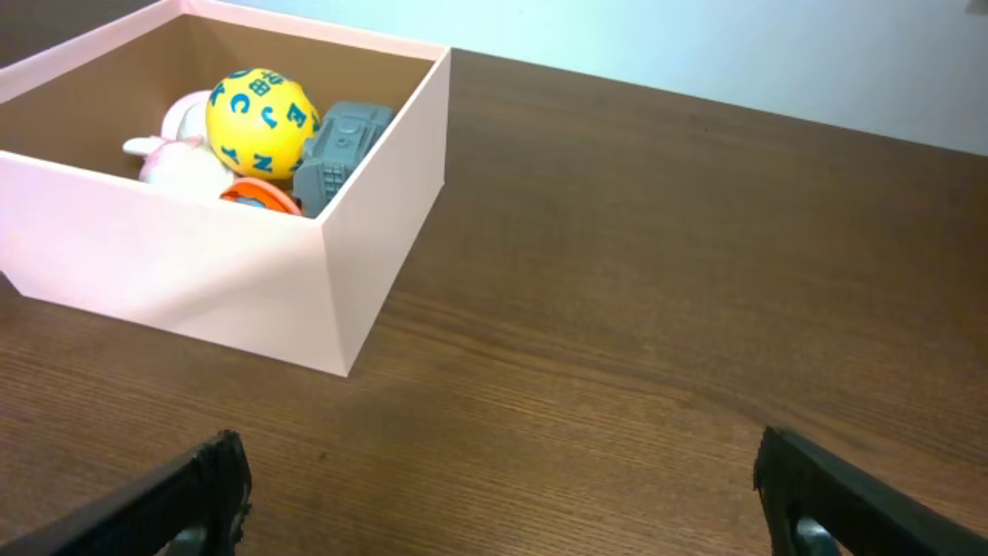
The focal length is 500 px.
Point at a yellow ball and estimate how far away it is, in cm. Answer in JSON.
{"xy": [263, 115], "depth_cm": 28.3}
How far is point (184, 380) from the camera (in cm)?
24.8
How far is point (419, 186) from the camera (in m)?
0.317
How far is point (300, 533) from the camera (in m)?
0.205
